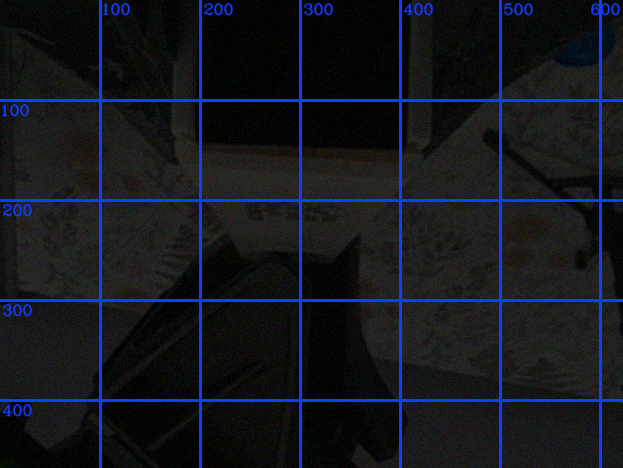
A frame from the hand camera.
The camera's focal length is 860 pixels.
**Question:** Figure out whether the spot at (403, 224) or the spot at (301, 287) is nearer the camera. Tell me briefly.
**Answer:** The spot at (301, 287) sits closer.

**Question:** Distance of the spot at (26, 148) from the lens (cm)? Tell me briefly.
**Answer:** 74.9 cm.

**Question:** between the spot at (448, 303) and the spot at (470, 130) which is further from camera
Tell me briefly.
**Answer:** The spot at (448, 303) lies farther out.

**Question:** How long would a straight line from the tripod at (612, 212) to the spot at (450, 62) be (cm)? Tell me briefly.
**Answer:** Roughly 64.3 cm in a straight line.

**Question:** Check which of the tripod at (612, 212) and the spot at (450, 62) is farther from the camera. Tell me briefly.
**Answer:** The more distant is the tripod at (612, 212).

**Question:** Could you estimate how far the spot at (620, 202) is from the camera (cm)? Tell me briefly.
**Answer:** Its depth is about 75.1 cm.

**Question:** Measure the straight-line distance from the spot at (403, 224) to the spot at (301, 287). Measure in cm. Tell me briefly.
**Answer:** Estimated: 59.3 cm.

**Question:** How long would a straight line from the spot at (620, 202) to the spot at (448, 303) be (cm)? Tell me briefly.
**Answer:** ~20.7 cm

